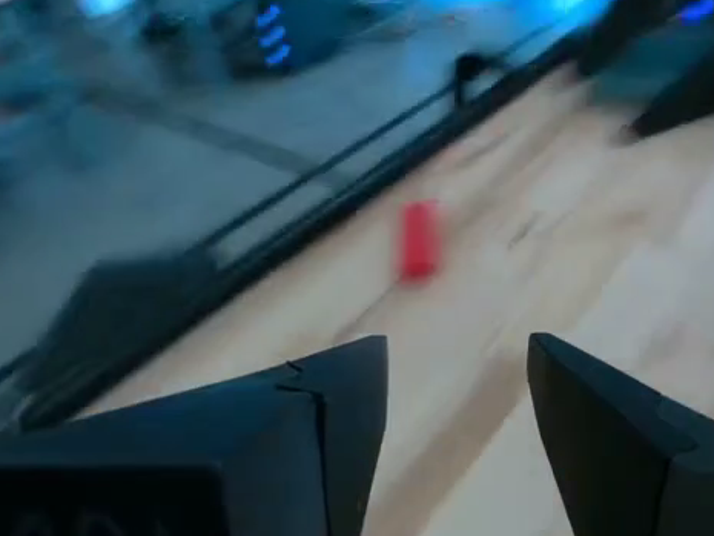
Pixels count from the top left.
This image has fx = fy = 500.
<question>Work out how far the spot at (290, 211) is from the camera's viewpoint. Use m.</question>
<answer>About 2.09 metres</answer>
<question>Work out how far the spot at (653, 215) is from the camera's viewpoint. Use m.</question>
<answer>About 0.38 metres</answer>
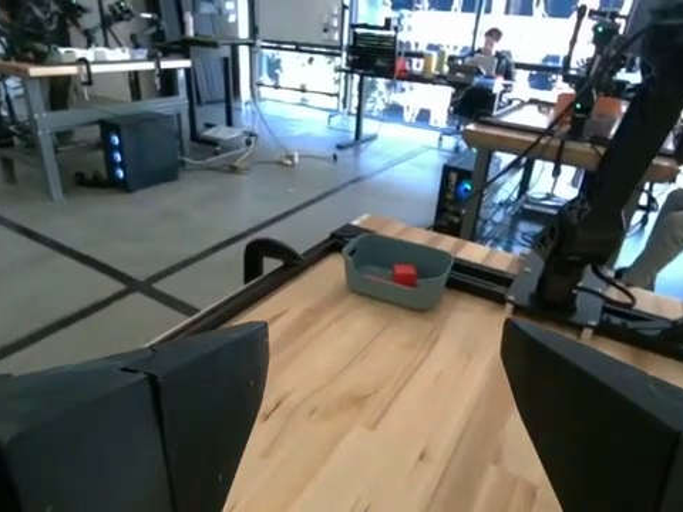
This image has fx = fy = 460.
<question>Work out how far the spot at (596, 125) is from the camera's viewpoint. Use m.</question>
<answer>About 1.75 metres</answer>
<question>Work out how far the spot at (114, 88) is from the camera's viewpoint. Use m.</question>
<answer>About 3.71 metres</answer>
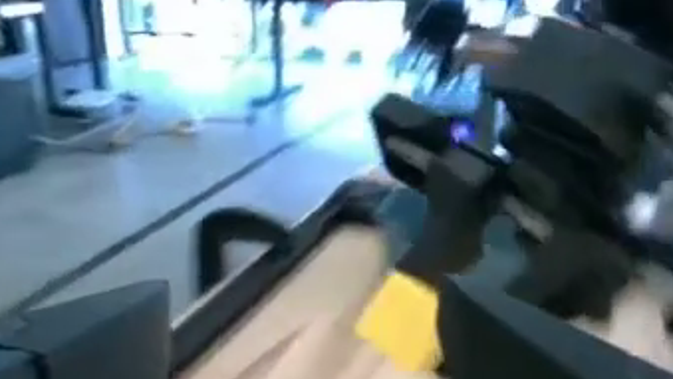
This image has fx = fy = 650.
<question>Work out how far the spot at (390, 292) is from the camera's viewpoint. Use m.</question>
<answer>About 0.28 metres</answer>
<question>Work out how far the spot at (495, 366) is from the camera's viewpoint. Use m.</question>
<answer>About 0.09 metres</answer>
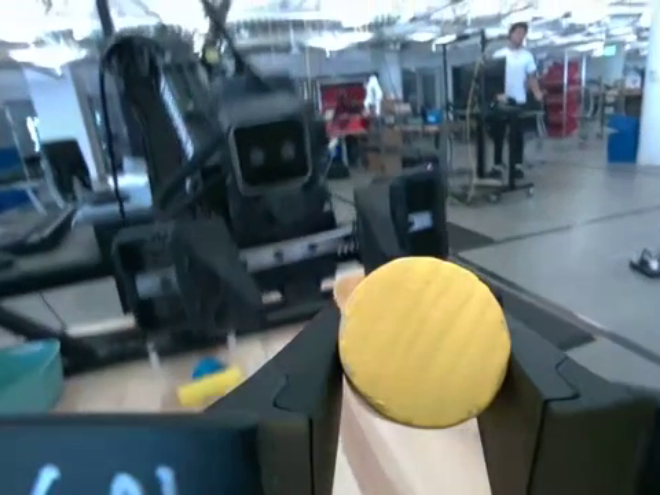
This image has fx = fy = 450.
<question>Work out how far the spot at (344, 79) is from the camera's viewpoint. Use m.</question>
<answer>About 5.05 metres</answer>
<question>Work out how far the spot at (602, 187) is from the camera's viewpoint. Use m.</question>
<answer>About 4.74 metres</answer>
